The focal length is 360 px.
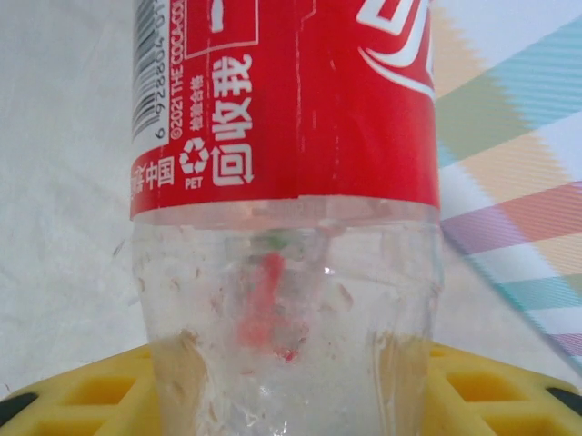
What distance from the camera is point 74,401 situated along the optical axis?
0.208ft

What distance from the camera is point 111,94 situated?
0.995 ft

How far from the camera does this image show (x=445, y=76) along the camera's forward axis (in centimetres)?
36.6

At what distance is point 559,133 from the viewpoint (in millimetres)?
365

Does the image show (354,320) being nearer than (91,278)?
Yes

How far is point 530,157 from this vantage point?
398mm

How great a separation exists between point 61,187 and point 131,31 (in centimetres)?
16.4

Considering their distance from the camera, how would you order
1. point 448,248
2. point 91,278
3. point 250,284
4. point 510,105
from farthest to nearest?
point 448,248 → point 510,105 → point 91,278 → point 250,284

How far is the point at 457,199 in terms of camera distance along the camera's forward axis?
489 mm

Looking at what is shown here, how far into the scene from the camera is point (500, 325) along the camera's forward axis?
21.59 inches

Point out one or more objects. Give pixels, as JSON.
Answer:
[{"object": "red-labelled clear plastic bottle", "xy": [286, 109]}]

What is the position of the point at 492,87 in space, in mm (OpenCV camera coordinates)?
(208, -133, 356)

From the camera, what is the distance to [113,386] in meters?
0.070

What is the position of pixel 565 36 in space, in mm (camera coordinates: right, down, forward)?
(237, -155, 301)

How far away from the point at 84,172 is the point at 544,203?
1.655ft

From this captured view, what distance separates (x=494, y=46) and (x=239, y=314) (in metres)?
0.377

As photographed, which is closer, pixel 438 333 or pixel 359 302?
pixel 359 302

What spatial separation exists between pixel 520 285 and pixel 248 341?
25.74 inches
